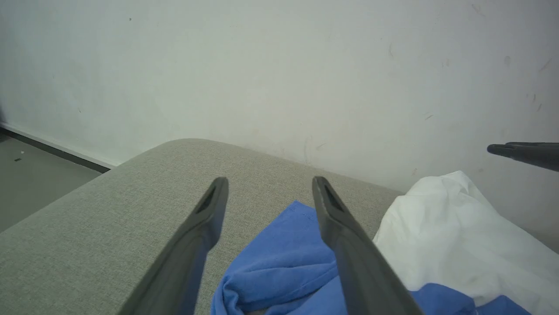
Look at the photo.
(1) The blue sleeve @ (x=279, y=262) is how far from the camera? No need to be exact. Tell me briefly.
Solution: Around 21 centimeters.
(2) whats closer to the camera the pale wall @ (x=279, y=65) or the spot at pixel (x=138, y=190)
Tell me briefly.
Solution: The spot at pixel (x=138, y=190) is closer to the camera.
(3) Tell me the distance from the camera to the spot at pixel (x=495, y=131). No need to be exact. Tell me briefly.
Solution: It's about 42 centimeters away.
